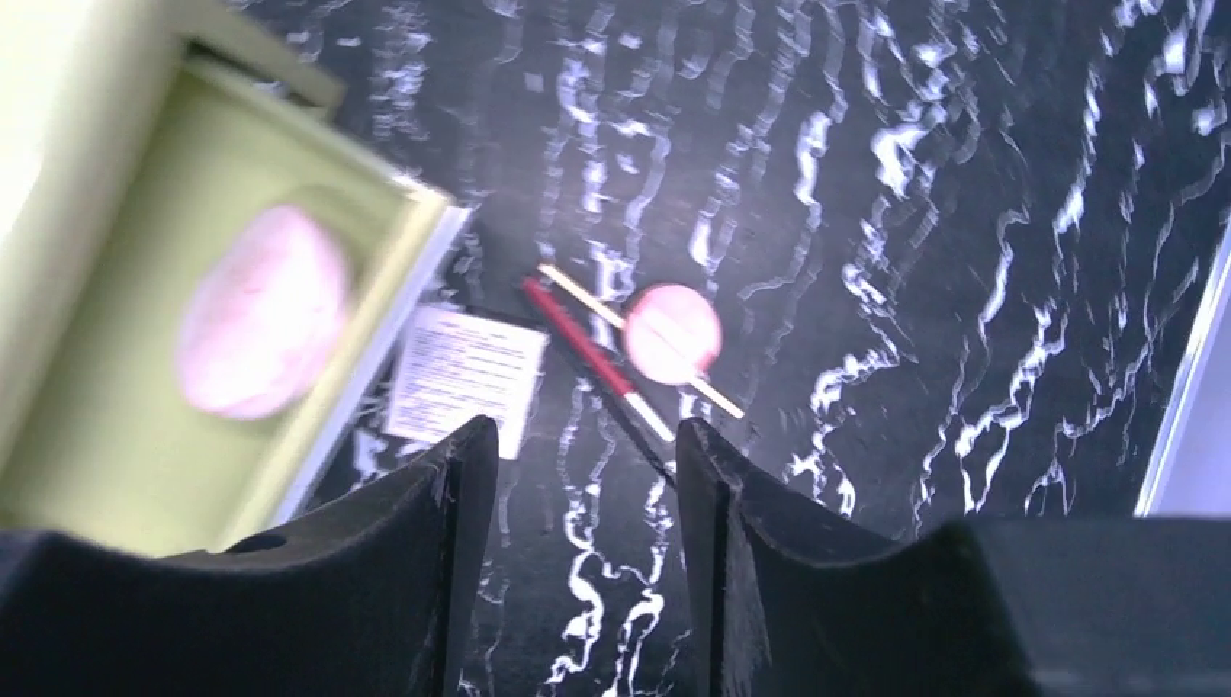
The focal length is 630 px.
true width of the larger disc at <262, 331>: 8.3 cm
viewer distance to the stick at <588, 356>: 37.7 cm
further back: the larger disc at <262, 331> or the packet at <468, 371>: the packet
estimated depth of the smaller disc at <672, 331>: 37.2 cm
